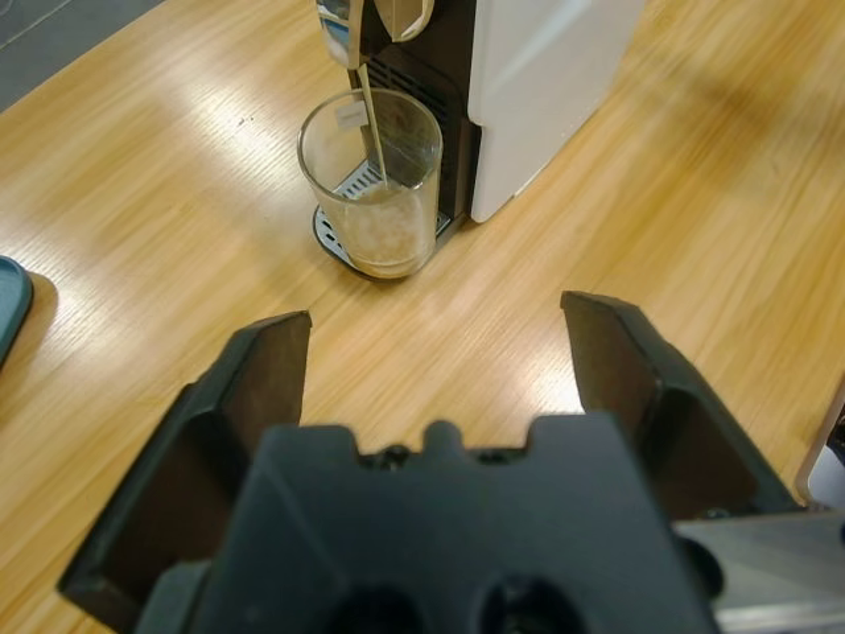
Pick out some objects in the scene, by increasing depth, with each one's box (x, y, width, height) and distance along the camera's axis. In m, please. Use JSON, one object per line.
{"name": "white coffee machine", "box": [317, 0, 327, 242], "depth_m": 0.191}
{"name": "clear glass cup", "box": [297, 88, 145, 191], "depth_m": 0.216}
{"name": "blue tray", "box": [0, 256, 33, 109], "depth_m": 0.282}

